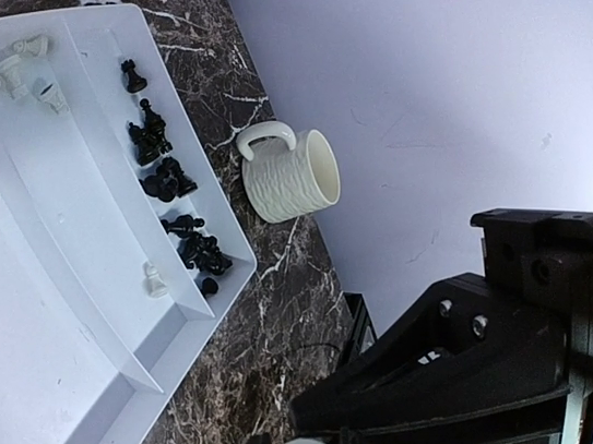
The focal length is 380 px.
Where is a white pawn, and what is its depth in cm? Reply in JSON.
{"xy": [157, 289], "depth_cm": 27.5}
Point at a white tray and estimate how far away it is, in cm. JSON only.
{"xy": [72, 360], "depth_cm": 20.2}
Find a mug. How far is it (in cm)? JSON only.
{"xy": [288, 169], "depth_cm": 39.4}
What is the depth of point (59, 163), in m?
0.214
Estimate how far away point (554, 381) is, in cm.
8.2
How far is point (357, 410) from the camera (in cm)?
9.7
